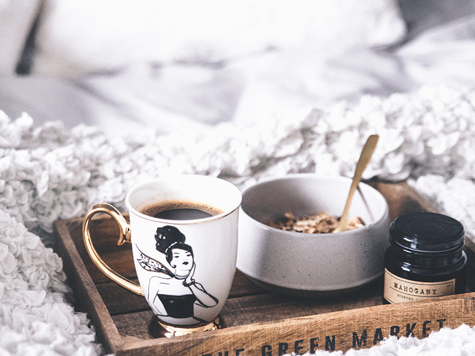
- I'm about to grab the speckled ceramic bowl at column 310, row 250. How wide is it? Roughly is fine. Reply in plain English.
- Around 12 cm across.
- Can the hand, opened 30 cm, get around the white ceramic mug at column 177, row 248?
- yes
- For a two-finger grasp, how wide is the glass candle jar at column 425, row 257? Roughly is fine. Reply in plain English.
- 6 cm, roughly.
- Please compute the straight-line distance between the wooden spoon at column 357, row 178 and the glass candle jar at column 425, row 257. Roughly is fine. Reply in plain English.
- roughly 12 cm
